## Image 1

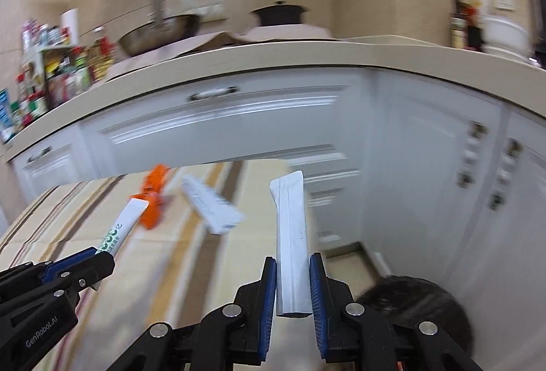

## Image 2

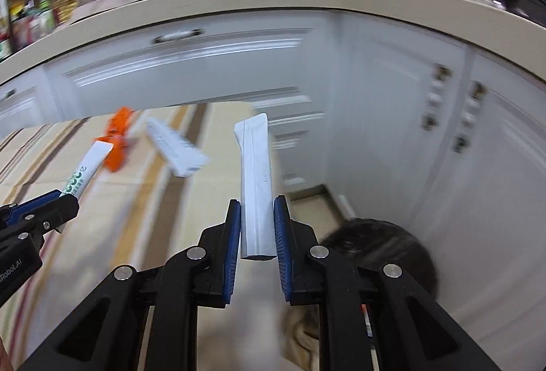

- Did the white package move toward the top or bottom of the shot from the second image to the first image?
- bottom
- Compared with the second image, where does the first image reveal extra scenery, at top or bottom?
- top
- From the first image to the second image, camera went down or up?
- down
